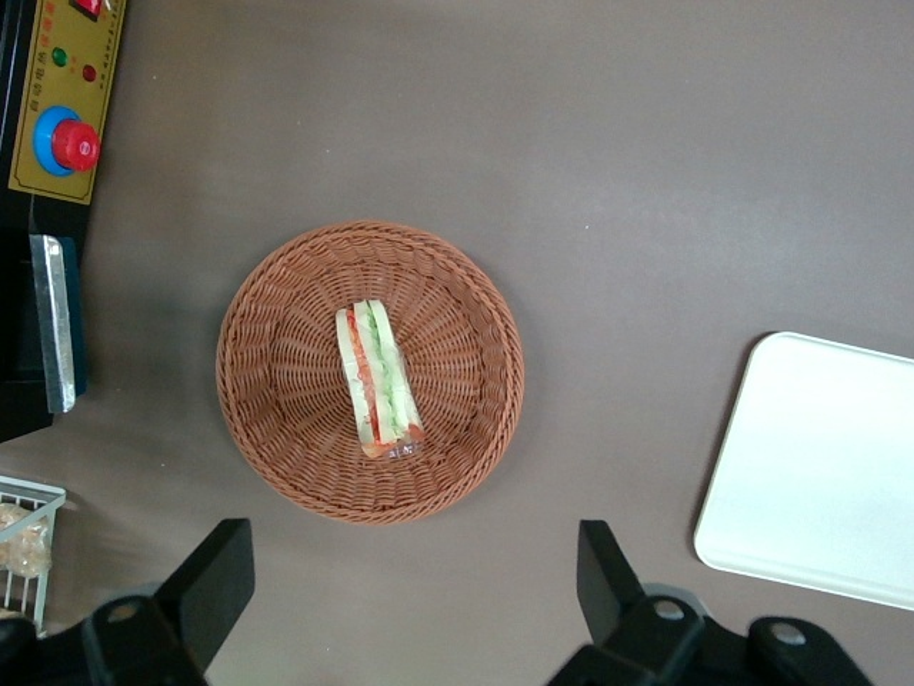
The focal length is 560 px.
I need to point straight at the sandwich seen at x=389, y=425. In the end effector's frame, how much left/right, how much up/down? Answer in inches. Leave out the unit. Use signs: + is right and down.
(-1.8, 2.4)
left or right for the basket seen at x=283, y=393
left
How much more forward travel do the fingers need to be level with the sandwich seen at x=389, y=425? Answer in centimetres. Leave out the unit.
30.0
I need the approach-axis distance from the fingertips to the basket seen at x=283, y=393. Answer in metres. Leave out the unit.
0.408
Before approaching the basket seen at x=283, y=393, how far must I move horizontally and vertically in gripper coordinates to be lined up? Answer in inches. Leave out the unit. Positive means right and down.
(-6.7, 2.4)
